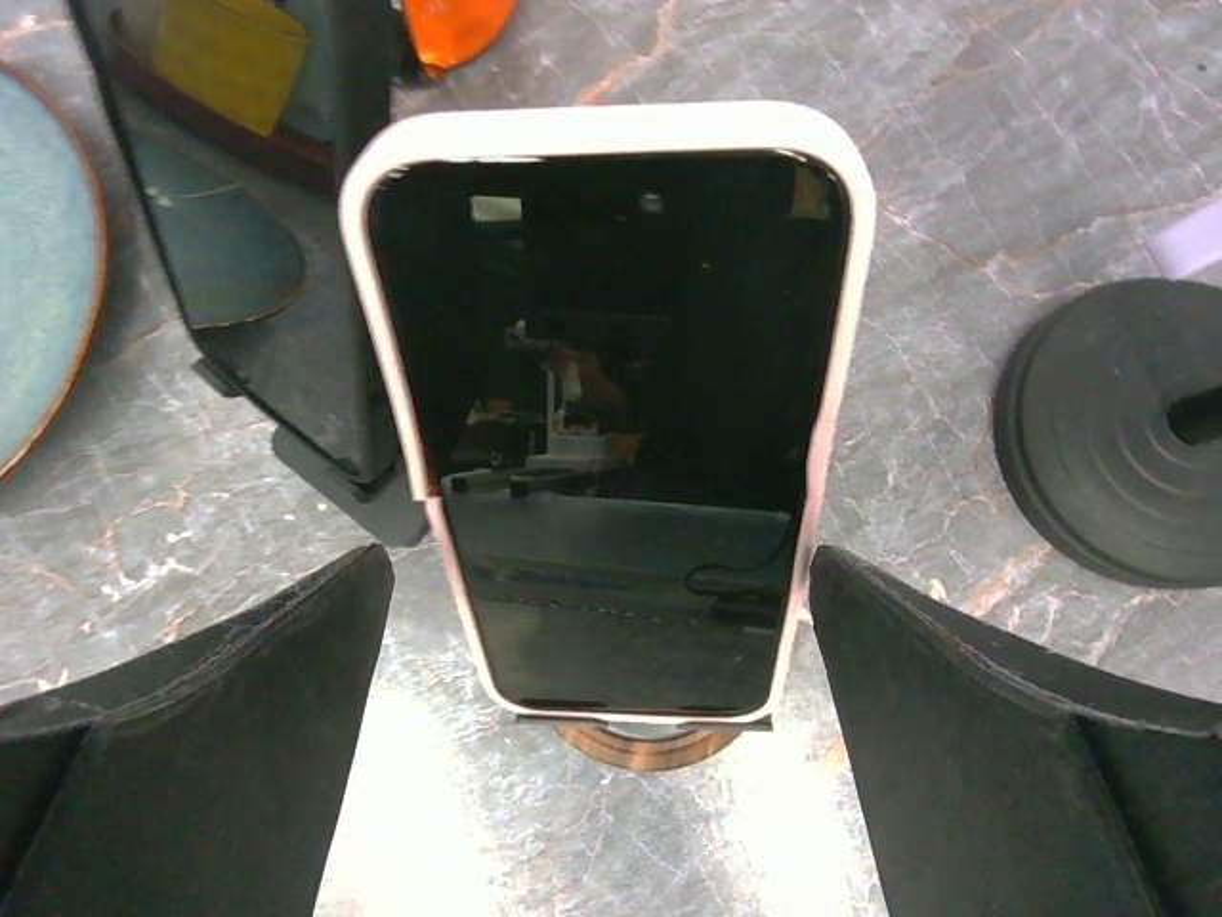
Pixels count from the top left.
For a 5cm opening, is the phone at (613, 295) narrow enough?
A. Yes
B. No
B
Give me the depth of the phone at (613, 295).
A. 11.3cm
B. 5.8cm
A
